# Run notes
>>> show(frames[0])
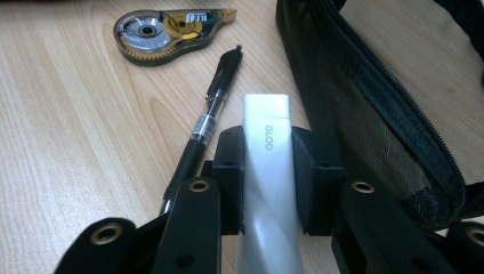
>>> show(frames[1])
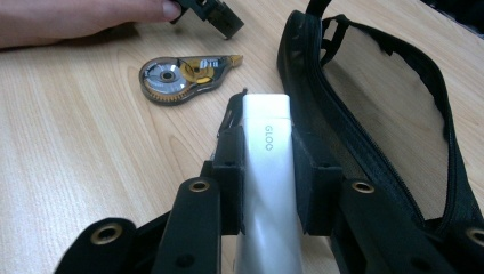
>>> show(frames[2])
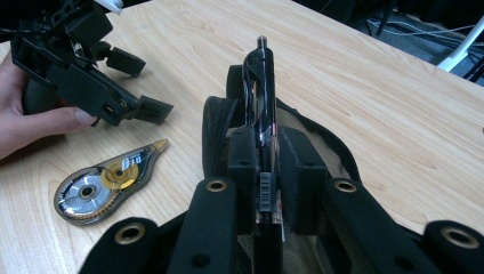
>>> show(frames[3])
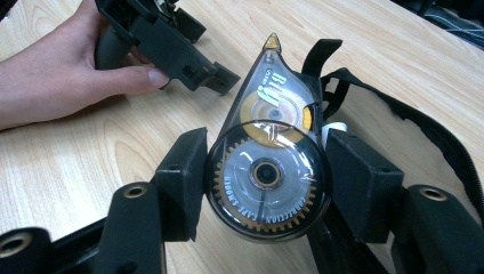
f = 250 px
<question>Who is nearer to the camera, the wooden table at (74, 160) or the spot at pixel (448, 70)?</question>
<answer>the wooden table at (74, 160)</answer>
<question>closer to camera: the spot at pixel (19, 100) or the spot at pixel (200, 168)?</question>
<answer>the spot at pixel (200, 168)</answer>
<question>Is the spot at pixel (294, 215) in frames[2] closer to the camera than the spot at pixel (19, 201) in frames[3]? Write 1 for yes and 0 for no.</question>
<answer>1</answer>
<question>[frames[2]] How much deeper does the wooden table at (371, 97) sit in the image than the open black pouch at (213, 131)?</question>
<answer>around 13.9 centimetres</answer>
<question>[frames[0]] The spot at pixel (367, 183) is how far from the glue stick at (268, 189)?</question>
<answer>around 3.3 centimetres</answer>
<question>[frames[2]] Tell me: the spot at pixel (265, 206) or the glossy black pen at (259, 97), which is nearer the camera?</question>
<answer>the spot at pixel (265, 206)</answer>
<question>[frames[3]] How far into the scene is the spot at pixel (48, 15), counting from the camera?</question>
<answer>around 30.9 centimetres</answer>
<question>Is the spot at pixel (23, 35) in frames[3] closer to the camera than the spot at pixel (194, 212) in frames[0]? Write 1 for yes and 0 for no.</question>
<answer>0</answer>
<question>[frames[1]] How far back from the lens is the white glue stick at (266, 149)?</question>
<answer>around 9.7 centimetres</answer>
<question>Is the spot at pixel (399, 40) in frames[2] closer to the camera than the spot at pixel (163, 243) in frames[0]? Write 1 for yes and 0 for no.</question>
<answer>0</answer>
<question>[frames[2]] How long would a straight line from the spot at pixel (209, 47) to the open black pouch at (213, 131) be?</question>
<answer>around 23.5 centimetres</answer>
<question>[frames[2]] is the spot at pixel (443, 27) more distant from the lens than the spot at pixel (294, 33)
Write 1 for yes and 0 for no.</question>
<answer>1</answer>
